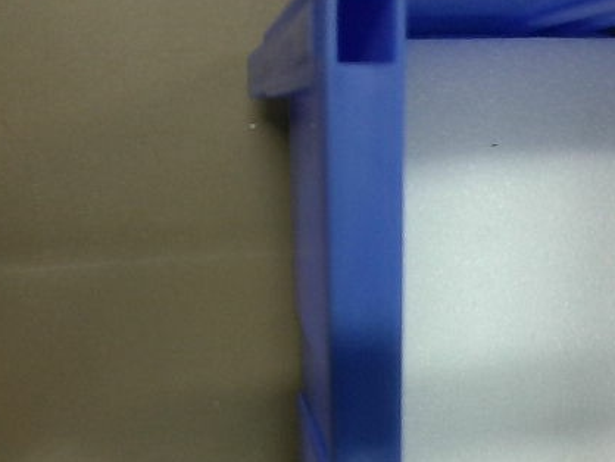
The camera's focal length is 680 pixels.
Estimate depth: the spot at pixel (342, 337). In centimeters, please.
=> 10.5 cm
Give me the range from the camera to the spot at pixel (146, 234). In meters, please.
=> 0.242 m
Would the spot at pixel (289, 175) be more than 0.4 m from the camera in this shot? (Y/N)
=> N
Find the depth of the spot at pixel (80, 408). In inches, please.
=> 9.8 in
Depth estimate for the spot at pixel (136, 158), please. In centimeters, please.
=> 23.8 cm
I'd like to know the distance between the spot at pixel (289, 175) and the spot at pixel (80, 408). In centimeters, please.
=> 11.4 cm
